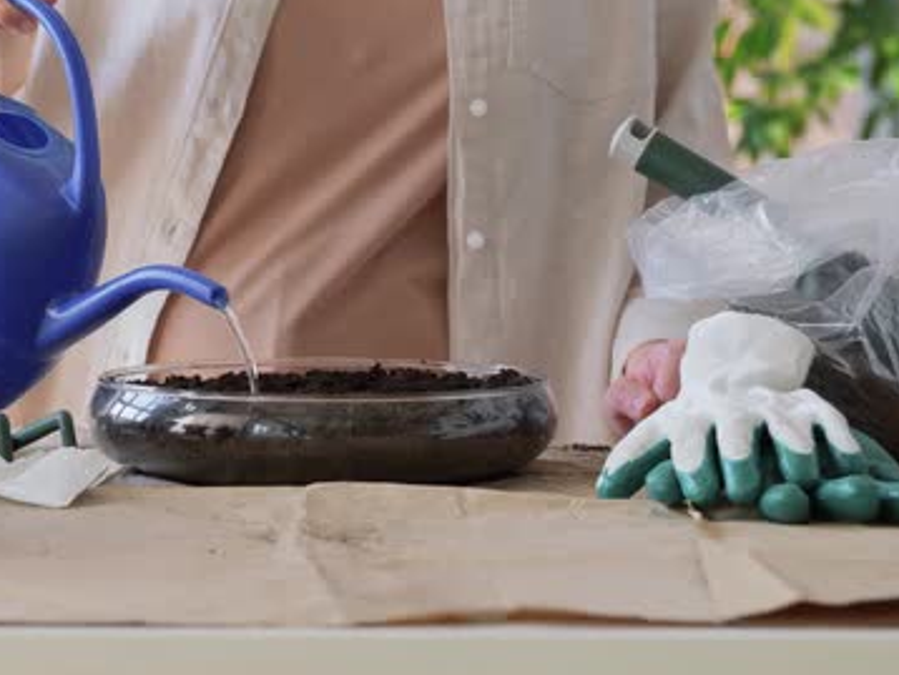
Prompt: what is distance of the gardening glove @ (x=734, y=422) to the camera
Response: 5.3 ft.

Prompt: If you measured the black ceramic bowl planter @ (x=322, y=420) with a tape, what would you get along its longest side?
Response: 0.9 ft.

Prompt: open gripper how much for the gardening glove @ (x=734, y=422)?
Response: 0.3 ft.

